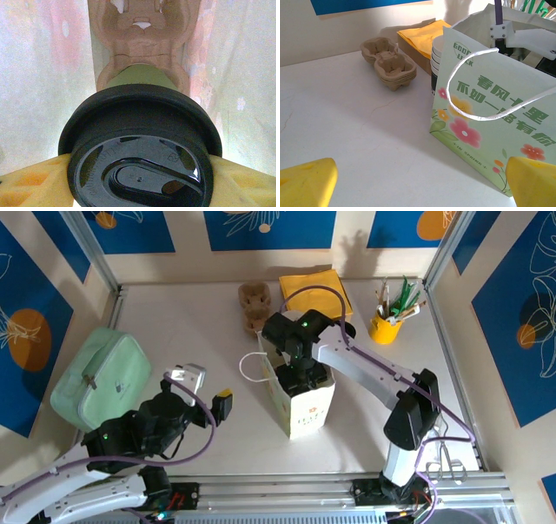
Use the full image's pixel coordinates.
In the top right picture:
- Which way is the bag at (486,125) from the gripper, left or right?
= right
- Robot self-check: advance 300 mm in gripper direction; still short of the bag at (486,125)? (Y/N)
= N
